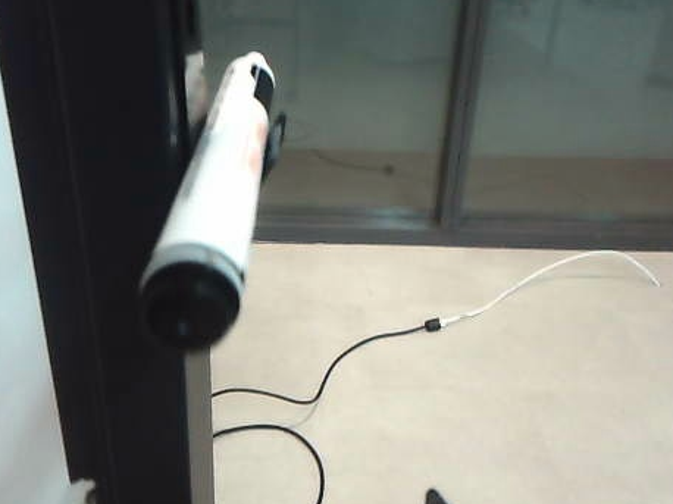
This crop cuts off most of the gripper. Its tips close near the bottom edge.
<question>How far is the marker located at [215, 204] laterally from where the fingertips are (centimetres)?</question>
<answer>left: 1.2 centimetres</answer>
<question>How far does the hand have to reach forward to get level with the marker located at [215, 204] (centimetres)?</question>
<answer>4.2 centimetres</answer>
